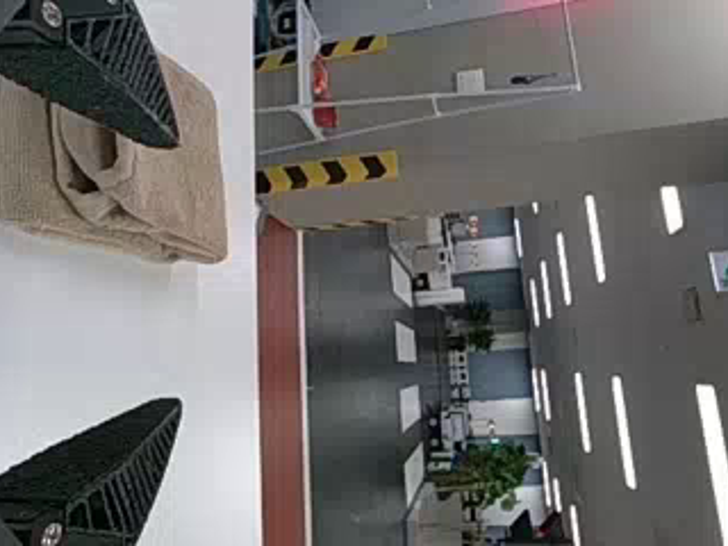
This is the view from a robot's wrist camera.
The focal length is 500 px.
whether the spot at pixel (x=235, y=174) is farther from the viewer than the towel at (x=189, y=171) Yes.
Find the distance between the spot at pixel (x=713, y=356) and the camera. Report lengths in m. Around 3.415 m.
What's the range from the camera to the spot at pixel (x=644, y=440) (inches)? It's about 202.0 in away.
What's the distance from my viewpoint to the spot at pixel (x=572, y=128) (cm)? It's about 209.3 cm away.
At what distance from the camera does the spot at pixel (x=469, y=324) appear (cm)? 1211.2 cm or so.
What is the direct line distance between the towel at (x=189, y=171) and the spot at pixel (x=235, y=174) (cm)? Looks like 19.2 cm.
